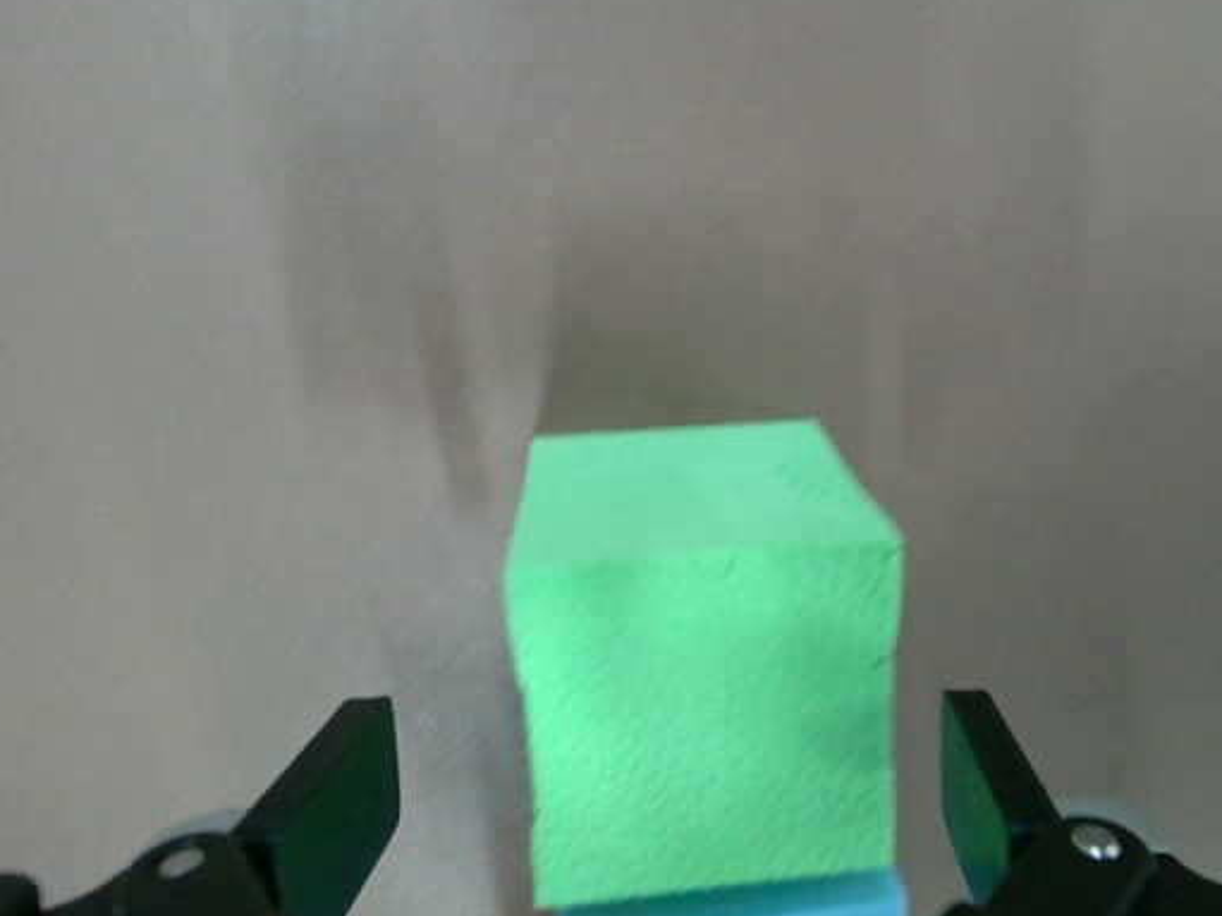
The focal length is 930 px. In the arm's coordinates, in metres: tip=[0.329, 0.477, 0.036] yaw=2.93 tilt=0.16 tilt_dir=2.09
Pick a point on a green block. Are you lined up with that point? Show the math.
Green block: at (706, 572)
Where the gripper would land: (669, 709)
Offset right in the image ≈ 0.005 m
Offset up in the image ≈ 0.041 m
Image right, in the arm's axes = (cos(yaw), sin(yaw)) = (cos(2.93), sin(2.93)) = (-0.978, 0.210)
Image up, in the arm's axes = (-sin(yaw), cos(yaw)) = (-0.210, -0.978)
Move = offset right × image right + offset up × image up = 0.005 × (-0.978, 0.210) + 0.041 × (-0.210, -0.978) = (-0.013, -0.039) m
Goal = tip + move = (0.329, 0.477) + (-0.013, -0.039) = (0.316, 0.438) m
Distance to move = √((-0.013)² + (-0.039)²) = 0.041 m
Lined up (within 0.02 m)? 0.041 ≥ 0.02, so no
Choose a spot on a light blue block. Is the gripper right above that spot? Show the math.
Light blue block: at (850, 907)
Where the gripper would land: (669, 709)
Offset right in the image ≈ 0.024 m
Offset up in the image ≈ -0.010 m
Image right, in the arm's axes = (cos(yaw), sin(yaw)) = (cos(2.93), sin(2.93)) = (-0.978, 0.210)
Image up, in the arm's axes = (-sin(yaw), cos(yaw)) = (-0.210, -0.978)
Move = offset right × image right + offset up × image up = 0.024 × (-0.978, 0.210) + (-0.010) × (-0.210, -0.978) = (-0.021, 0.015) m
Goal = tip + move = (0.329, 0.477) + (-0.021, 0.015) = (0.308, 0.492) m
Distance to move = √((-0.021)² + 0.015²) = 0.026 m
Lined up (within 0.02 m)? 0.026 ≥ 0.02, so no
